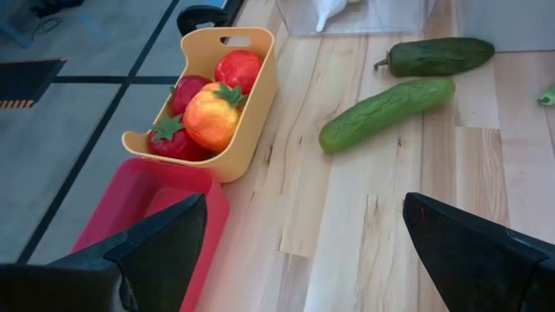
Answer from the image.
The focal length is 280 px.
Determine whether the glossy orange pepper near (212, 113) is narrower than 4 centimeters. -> No.
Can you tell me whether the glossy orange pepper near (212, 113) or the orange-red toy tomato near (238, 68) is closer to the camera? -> The glossy orange pepper.
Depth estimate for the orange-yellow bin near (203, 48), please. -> 0.406 meters.
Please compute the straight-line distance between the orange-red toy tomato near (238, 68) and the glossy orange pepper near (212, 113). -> 0.095 meters.
